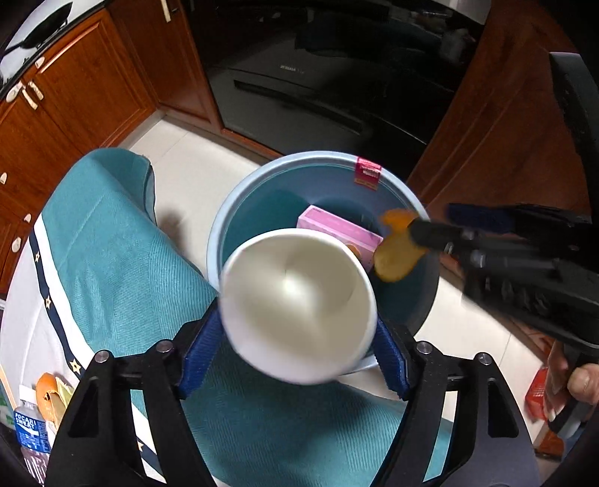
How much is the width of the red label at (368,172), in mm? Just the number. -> 31
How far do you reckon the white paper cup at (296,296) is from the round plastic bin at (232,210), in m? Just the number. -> 0.142
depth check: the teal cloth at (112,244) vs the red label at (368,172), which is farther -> red label
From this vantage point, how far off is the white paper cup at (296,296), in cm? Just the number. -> 12.2
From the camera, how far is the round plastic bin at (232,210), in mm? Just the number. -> 232
